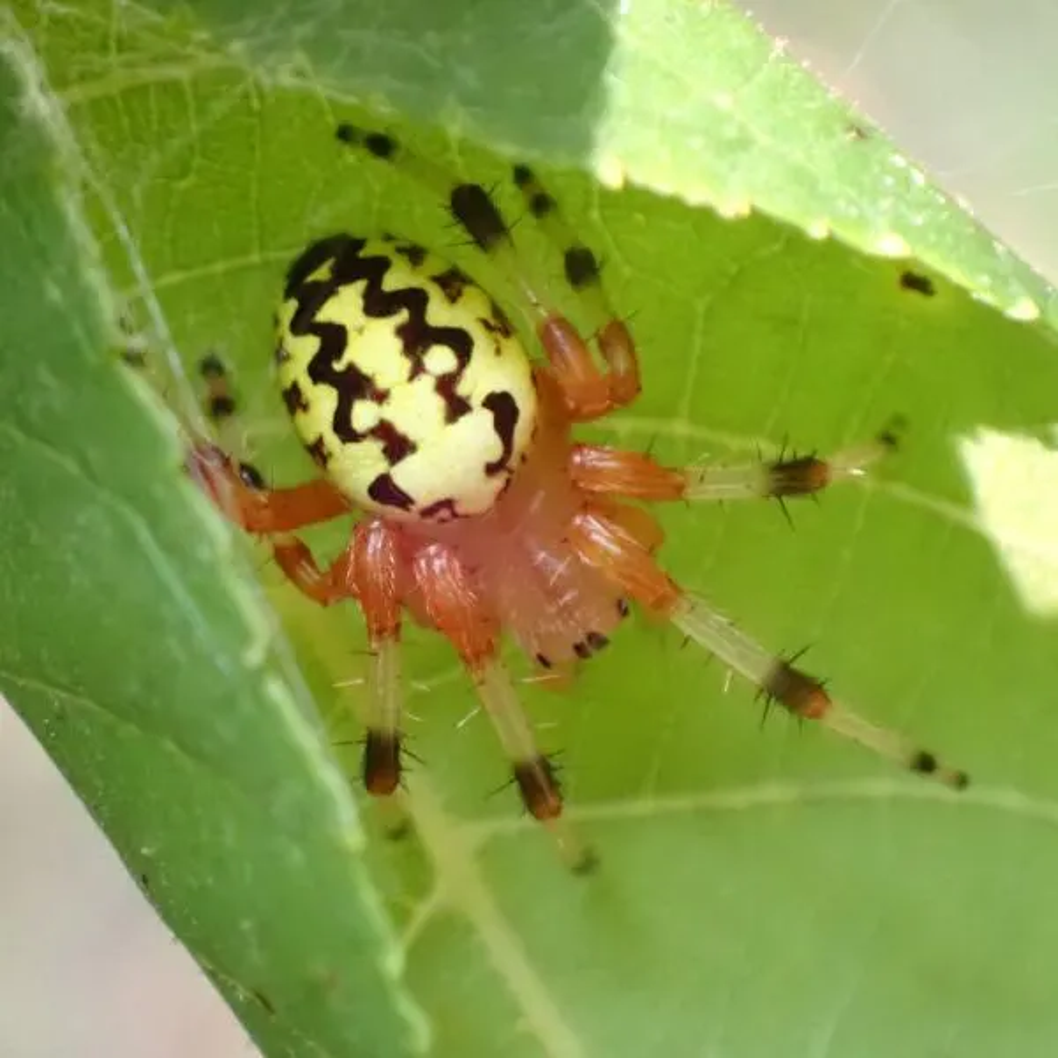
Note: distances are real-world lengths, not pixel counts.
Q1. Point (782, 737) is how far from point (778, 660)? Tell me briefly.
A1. Measured point to point, point (778, 660) and point (782, 737) are 0.3cm apart.

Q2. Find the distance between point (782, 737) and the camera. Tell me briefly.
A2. Looking through the camera, point (782, 737) is about 9.6cm away.

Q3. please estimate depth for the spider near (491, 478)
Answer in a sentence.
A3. Along the camera's viewing axis, the spider near (491, 478) is 10.0cm out.

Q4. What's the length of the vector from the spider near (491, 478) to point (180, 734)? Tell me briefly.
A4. Straight-line distance, the spider near (491, 478) to point (180, 734): 1.8cm.

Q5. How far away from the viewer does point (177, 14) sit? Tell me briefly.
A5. The z-distance from the camera to point (177, 14) is 8.5cm.

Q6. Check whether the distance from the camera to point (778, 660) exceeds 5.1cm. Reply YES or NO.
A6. YES

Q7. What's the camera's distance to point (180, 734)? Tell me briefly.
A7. Point (180, 734) has a depth from the camera of 8.7cm.

